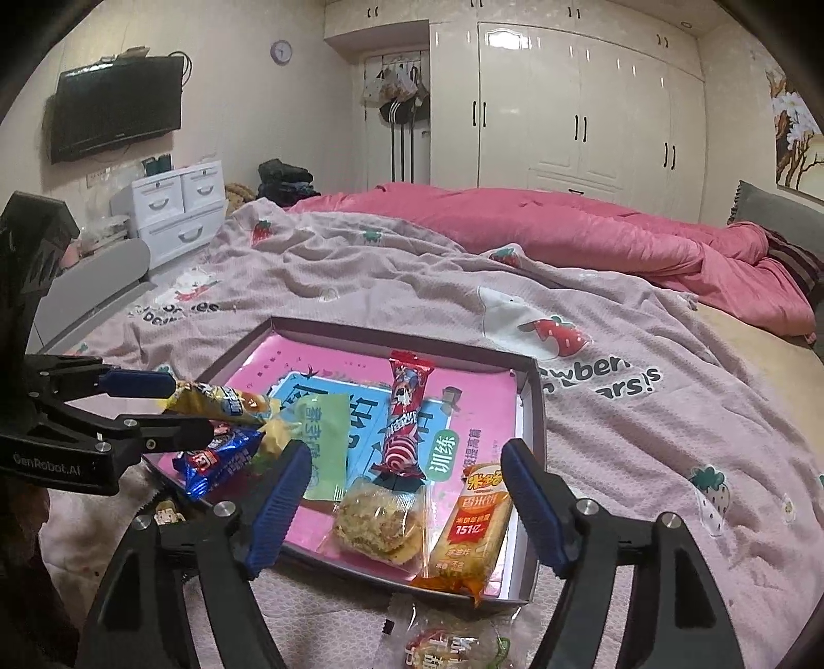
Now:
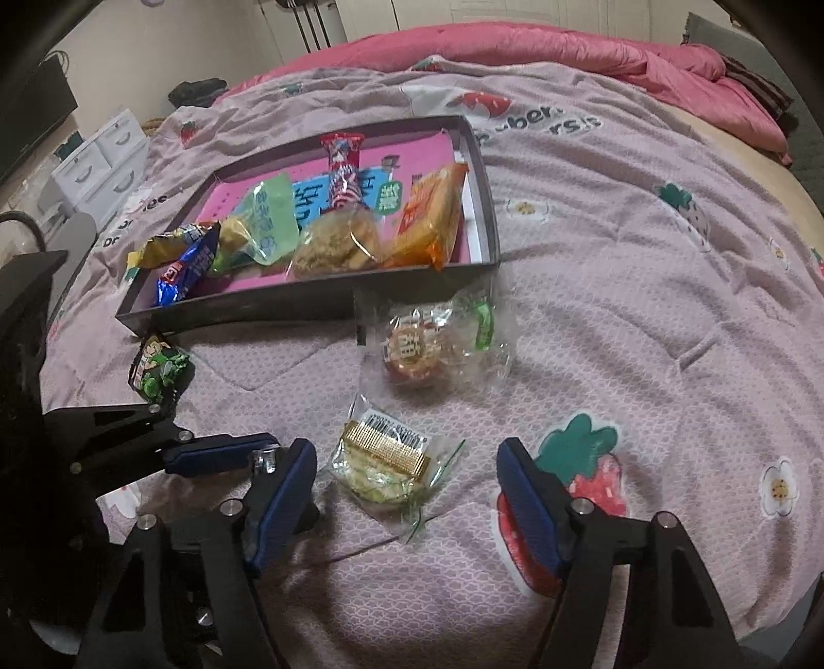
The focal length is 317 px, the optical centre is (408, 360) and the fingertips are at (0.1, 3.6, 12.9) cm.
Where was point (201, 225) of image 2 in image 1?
[243, 397]
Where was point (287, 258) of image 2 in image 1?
[328, 503]
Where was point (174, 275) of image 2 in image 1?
[206, 466]
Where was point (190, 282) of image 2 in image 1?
[222, 480]
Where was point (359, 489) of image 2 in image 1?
out of view
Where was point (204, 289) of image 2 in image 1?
[234, 488]
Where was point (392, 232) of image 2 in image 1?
[440, 523]
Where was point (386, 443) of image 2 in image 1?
out of view
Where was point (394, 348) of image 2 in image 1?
[418, 659]
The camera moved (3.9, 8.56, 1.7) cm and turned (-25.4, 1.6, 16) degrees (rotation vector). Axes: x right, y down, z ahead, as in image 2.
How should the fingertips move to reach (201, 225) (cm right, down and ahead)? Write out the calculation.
Same point in image 1: (243, 397)
Lens distortion: too large to triangulate
Depth ~ 22.2 cm
Right of the camera ~ -18.7 cm
Down from the camera ~ -12.2 cm
From the fingertips = (right, down, depth) - fingertips = (-18.7, -12.2, 22.2) - (0.1, 3.6, 12.9) = (-18.8, -15.8, 9.3) cm
Is that point where the fingertips would close? no
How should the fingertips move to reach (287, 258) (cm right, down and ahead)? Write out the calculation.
Same point in image 1: (328, 503)
Lens distortion: too large to triangulate
Depth ~ 20.1 cm
Right of the camera ~ -8.4 cm
Down from the camera ~ -7.1 cm
From the fingertips = (right, down, depth) - fingertips = (-8.4, -7.1, 20.1) - (0.1, 3.6, 12.9) = (-8.5, -10.7, 7.2) cm
Is that point where the fingertips would close? no
